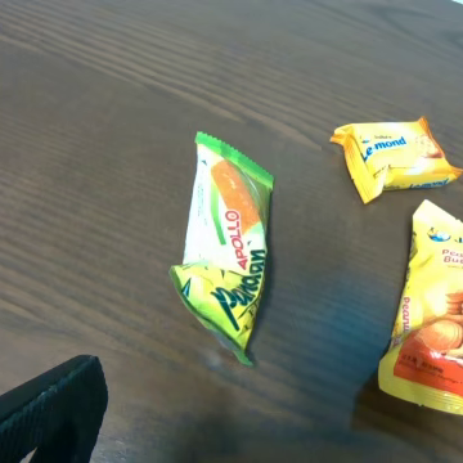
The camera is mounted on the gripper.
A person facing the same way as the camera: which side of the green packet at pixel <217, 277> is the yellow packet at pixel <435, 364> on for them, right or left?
right
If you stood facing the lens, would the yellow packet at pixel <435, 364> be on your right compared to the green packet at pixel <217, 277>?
no
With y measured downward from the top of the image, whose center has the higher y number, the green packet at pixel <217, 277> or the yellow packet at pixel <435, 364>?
the yellow packet
